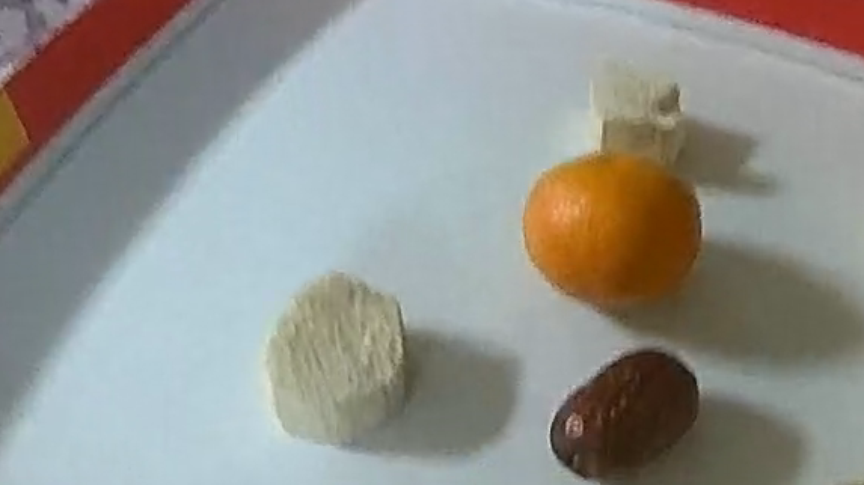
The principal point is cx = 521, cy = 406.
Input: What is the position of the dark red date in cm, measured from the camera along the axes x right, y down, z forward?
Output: (1.8, 0.5, 15.5)
